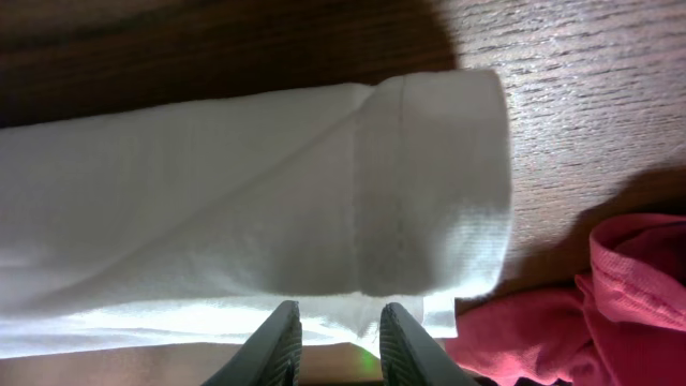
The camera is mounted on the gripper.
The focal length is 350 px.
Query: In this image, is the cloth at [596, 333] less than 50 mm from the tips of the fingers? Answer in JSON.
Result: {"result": false}
